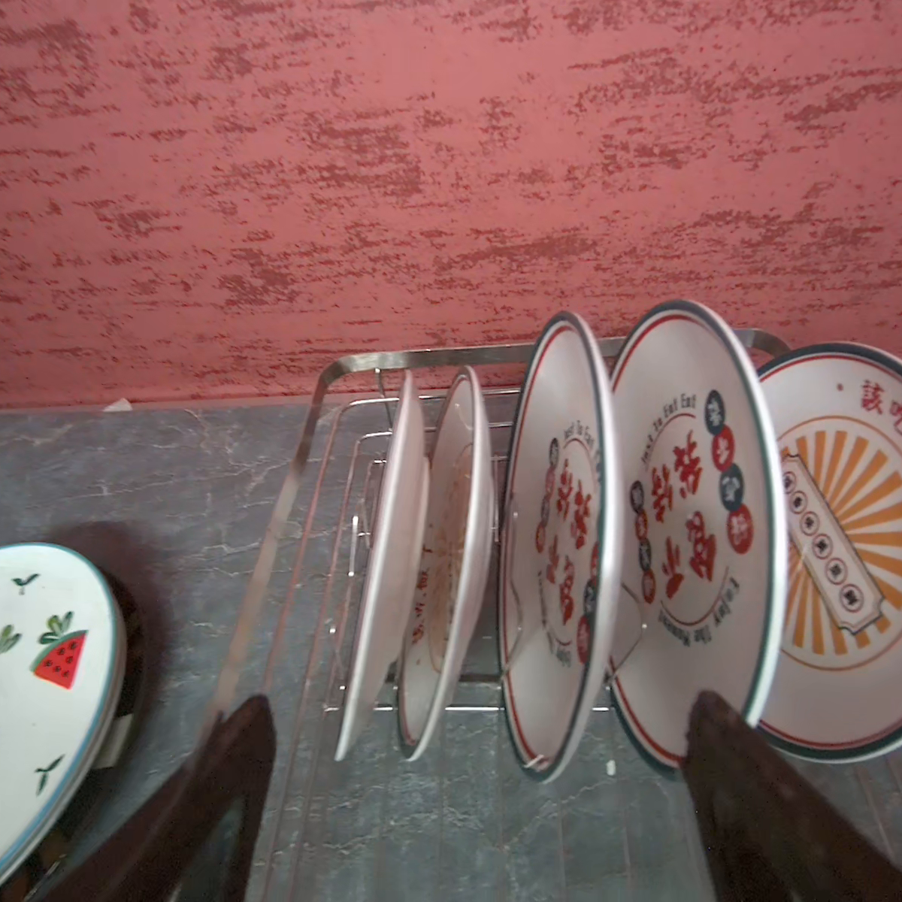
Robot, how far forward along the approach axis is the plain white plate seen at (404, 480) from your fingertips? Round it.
approx. 0.11 m
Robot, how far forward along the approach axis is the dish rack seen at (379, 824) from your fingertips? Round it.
approx. 0.10 m
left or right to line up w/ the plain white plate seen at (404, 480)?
left
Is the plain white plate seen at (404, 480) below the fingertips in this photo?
no
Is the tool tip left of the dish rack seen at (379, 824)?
no
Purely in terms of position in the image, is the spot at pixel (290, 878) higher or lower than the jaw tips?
lower
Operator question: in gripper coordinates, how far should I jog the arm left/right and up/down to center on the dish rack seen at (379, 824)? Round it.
left: 0.05 m, down: 0.21 m
